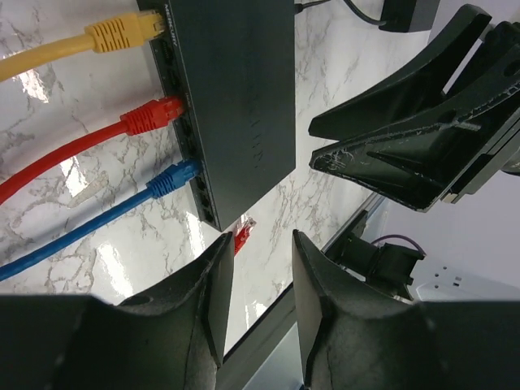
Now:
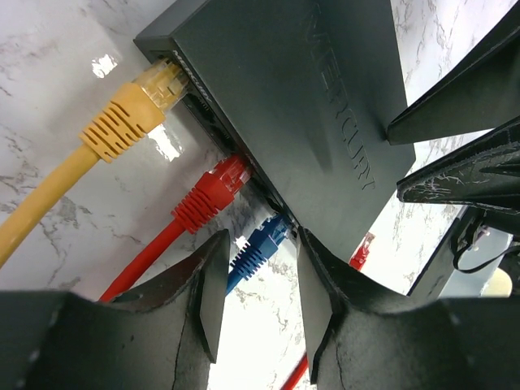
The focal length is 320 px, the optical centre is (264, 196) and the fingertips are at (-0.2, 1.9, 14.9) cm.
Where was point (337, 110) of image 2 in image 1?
[249, 98]
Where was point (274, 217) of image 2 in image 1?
[187, 160]
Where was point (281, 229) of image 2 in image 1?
[191, 170]
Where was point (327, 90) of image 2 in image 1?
[245, 81]
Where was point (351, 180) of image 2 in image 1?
[248, 156]
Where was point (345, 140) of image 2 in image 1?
[250, 122]
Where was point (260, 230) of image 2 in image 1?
[176, 165]
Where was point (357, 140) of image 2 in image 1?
[258, 128]
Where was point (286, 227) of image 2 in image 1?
[195, 170]
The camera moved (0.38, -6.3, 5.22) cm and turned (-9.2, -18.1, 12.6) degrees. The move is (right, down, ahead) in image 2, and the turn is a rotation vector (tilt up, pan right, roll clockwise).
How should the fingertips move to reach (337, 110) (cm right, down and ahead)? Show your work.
Match in image 1: (249, 98)
Lens distortion: small
Without the rotation = (249, 98) rotated by (9.2, 18.1, -12.6) degrees = (324, 30)
Disparity in y = 30 - 110 = -80 px
Pixels from centre = 30 - 196 = -166 px
Depth = (focal length * move down - pixels from centre * move ahead) / disparity = (320 * (-6.3) - (-166) * 5.22) / (-80) = (-2016 - (-866.52)) / (-80) = -1149.48 / (-80) = 14.4 cm
Right of the camera = (x - centre x) * depth / focal length = (337 - 264) * 14.4 / 320 = 3.3 cm
Down from the camera = (y - centre y) * depth / focal length = (110 - 196) * 14.4 / 320 = -3.9 cm
Offset = (right, down, depth) - fingertips = (3.3, -3.9, 14.4) - (-0.2, 1.9, 14.9) = (3.5, -5.8, -0.5) cm
Would the fingertips close on that exact spot? no
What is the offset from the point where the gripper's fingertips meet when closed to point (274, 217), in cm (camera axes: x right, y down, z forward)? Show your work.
Match in image 1: (187, 160)
Lens distortion: small
Without the rotation = (187, 160) rotated by (9.2, 18.1, -12.6) degrees = (277, 115)
Disparity in y = 115 - 217 = -102 px
Pixels from centre = 115 - 196 = -81 px
Depth = (focal length * move down - pixels from centre * move ahead) / disparity = (320 * (-6.3) - (-81) * 5.22) / (-102) = (-2016 - (-422.82)) / (-102) = -1593.18 / (-102) = 15.6 cm
Right of the camera = (x - centre x) * depth / focal length = (274 - 264) * 15.6 / 320 = 0.5 cm
Down from the camera = (y - centre y) * depth / focal length = (217 - 196) * 15.6 / 320 = 1.0 cm
Offset = (right, down, depth) - fingertips = (0.5, 1.0, 15.6) - (-0.2, 1.9, 14.9) = (0.7, -0.9, 0.7) cm
Would the fingertips close on that exact spot? maybe
